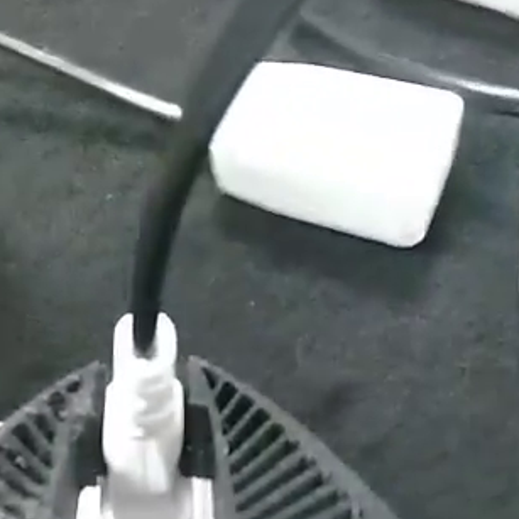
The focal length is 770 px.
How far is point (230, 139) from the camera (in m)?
0.169
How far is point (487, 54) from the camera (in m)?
0.189
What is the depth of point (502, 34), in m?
0.191
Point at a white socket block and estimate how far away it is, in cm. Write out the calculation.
Location: (340, 149)
Endpoints: (313, 224), (354, 74)
Apparent size = √((354 - 313)² + (224 - 74)²) = 156 px
Physical size ≈ 3.4 cm
Depth = focal length × physical size / apparent size = 770 × 3.4 / 156 = 16.8 cm
